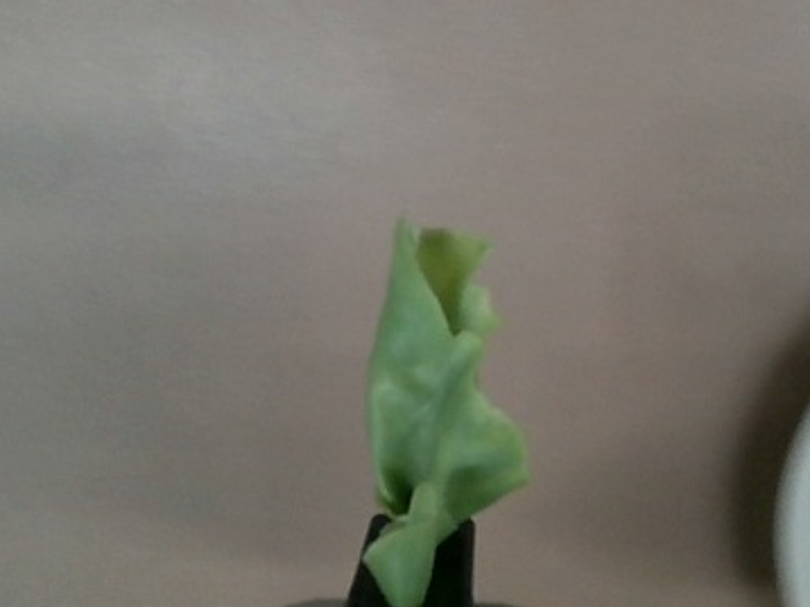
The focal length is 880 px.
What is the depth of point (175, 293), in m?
0.33
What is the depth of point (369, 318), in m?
0.32
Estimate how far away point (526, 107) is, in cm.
29.5
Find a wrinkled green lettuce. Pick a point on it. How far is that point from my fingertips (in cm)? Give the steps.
Where the fingertips would meet: pixel (420, 593), depth ≈ 16.4 cm
Wrinkled green lettuce: pixel (451, 454), depth ≈ 14.4 cm
Ahead = object depth − fingertip depth = 14.4 − 16.4 = -2.0 cm
Right of the fingertips ≈ 0.6 cm
Down from the fingertips ≈ -3.1 cm
Total distance = √(ahead² + right² + down²) = √((-2.0)² + 0.6² + (-3.1)²) = 3.7 cm
